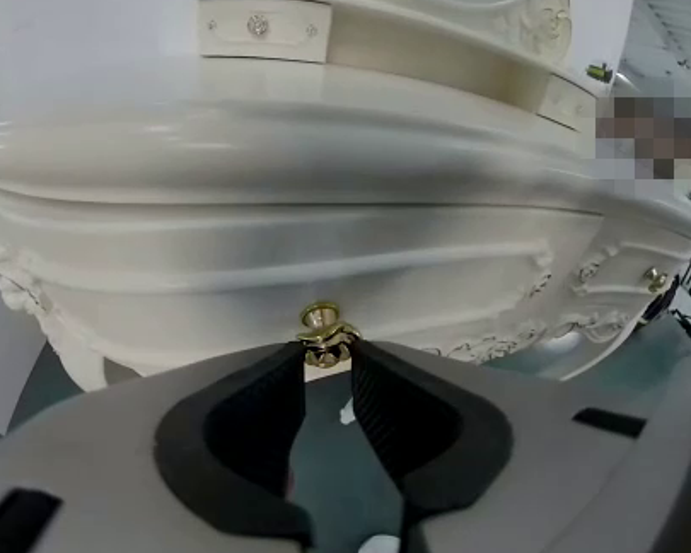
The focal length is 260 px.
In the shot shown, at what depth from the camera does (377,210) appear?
0.328 ft

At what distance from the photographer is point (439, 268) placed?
12.7 cm

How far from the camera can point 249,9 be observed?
18.3cm

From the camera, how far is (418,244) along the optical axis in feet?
0.38

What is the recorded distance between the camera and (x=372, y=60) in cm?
31.6

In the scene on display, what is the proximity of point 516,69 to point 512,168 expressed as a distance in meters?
0.44

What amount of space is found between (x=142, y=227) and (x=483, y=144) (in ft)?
0.44

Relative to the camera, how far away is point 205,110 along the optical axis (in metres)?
0.06

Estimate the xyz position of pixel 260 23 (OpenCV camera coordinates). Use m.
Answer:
(-0.097, -0.288, 0.197)

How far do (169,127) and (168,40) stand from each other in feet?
1.53

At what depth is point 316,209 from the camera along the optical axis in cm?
9.4

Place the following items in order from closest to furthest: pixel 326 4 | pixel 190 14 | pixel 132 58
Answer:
pixel 326 4 < pixel 190 14 < pixel 132 58

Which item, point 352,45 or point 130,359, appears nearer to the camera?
point 130,359

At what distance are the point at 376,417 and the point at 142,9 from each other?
0.60 meters

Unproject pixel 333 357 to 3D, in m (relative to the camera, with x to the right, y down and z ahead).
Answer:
(-0.005, 0.036, 0.114)

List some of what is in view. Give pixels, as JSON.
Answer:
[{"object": "small gold knob", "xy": [321, 333]}]

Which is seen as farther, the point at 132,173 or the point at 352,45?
the point at 352,45

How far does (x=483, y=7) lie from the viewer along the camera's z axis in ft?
0.88
